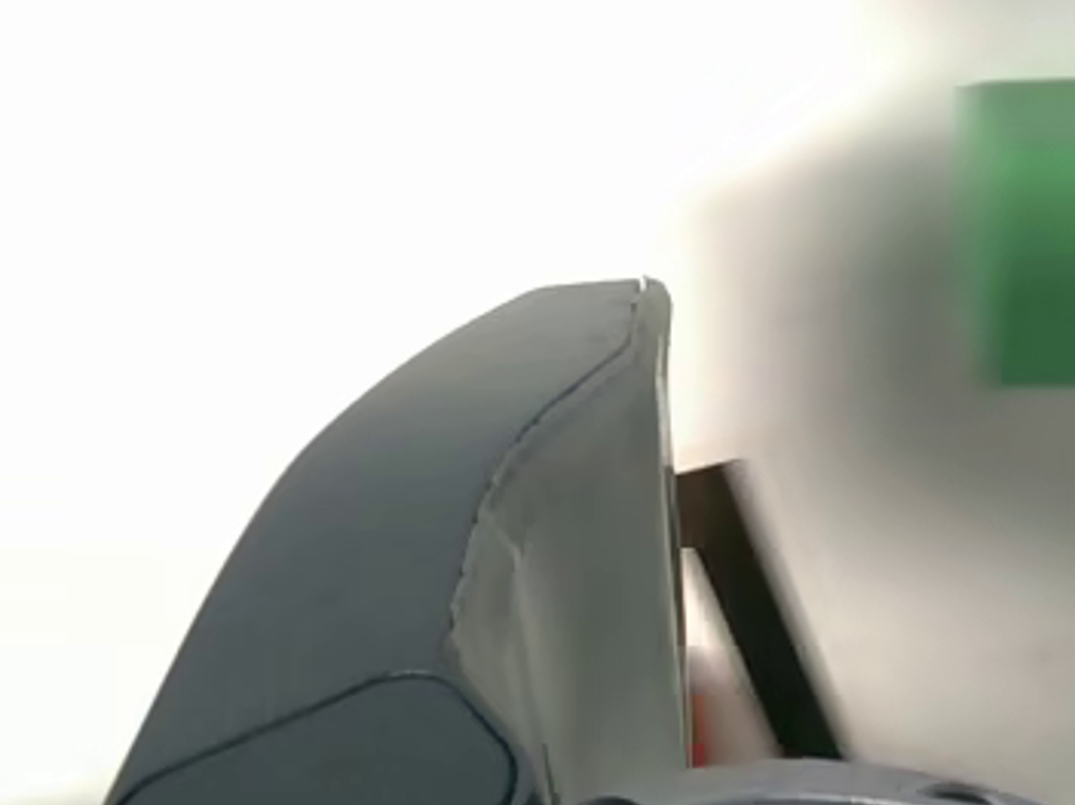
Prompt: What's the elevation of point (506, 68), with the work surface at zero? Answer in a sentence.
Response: Its height is 0.0 cm.

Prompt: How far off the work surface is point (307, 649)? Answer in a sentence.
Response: It's 15.6 cm up.

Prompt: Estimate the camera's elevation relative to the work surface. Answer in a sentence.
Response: The camera is at 21.2 cm.

